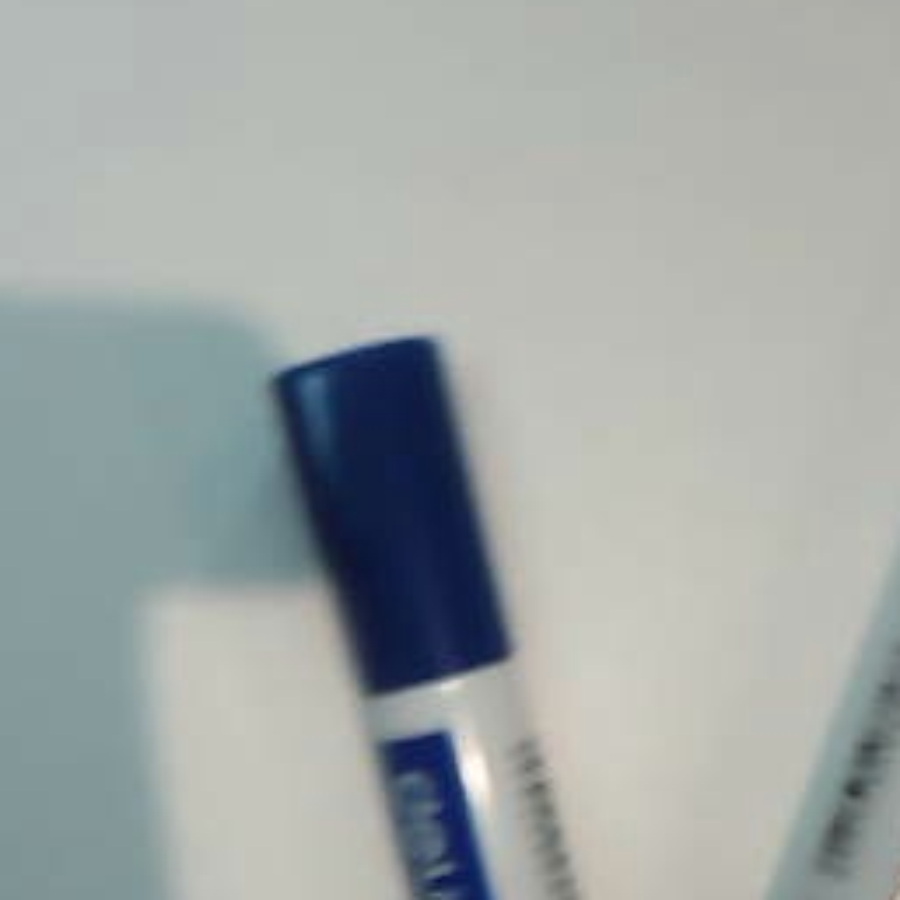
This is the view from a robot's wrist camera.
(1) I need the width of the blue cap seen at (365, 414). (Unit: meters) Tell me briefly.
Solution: 0.015 meters or so.
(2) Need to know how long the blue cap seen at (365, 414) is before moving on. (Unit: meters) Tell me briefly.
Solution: My estimate is 0.031 meters.
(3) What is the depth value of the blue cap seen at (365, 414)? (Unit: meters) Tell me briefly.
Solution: Depth: 0.146 meters.
